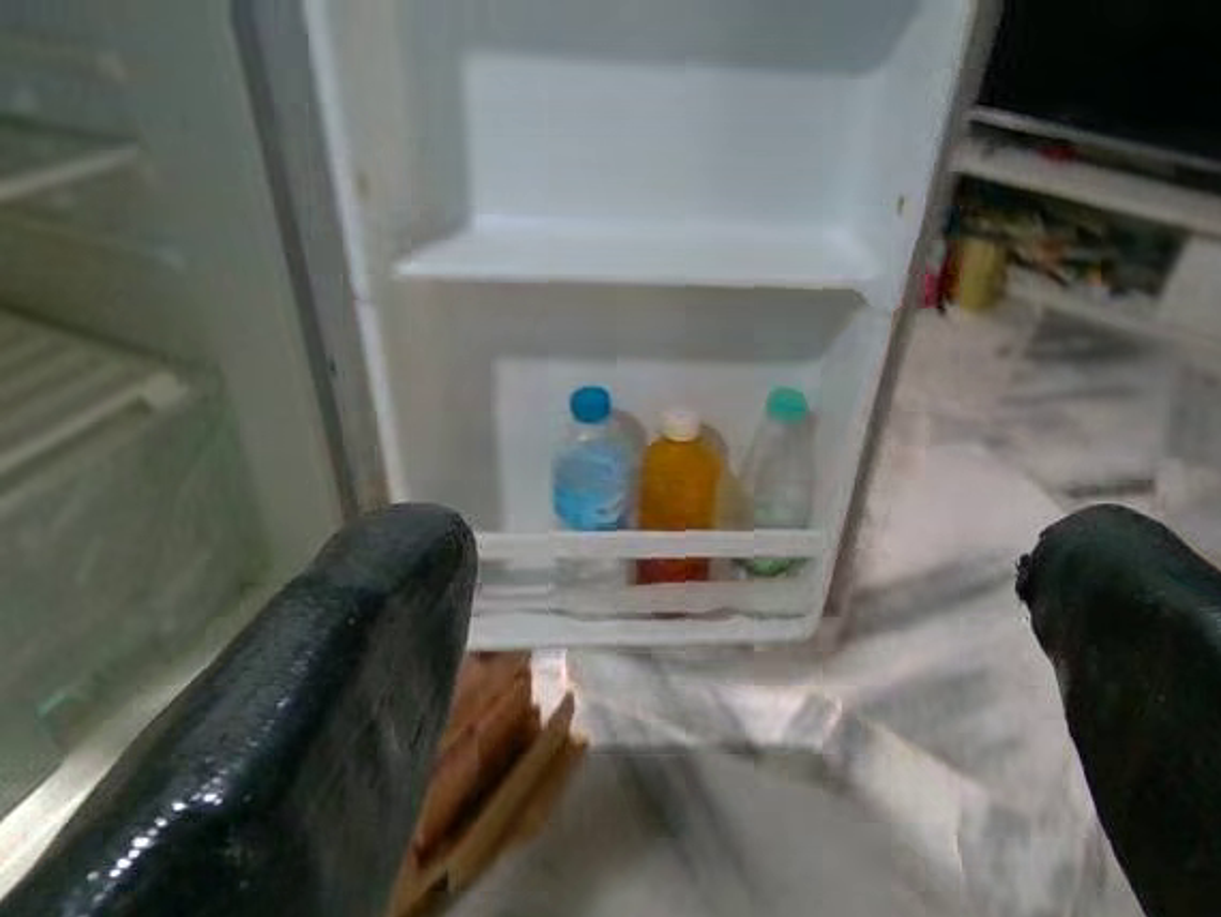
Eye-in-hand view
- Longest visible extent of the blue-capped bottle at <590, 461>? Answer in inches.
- 4.5 inches.
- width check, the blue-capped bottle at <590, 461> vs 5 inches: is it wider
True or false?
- False.
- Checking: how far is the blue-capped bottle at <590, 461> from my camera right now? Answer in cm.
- 65.6 centimeters.
